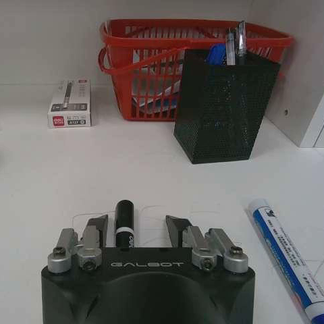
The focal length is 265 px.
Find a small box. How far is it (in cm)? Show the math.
Pixel: (70, 104)
Edges: (50, 103), (90, 102)
Span in pixels = sqrt((90 - 50)^2 + (103 - 102)^2) = 40 px
True span ≈ 5.7 cm
Distance from the camera = focal length * true span / span in pixels = 265 * 5.7 / 40 = 37.8 cm
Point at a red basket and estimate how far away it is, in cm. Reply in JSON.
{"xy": [183, 61], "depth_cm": 29.3}
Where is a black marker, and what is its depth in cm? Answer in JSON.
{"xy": [123, 223], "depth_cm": 20.9}
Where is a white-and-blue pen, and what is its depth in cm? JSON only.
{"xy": [289, 262], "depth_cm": 18.2}
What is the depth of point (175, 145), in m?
0.33
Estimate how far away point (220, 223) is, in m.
0.23
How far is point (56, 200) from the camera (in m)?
0.25
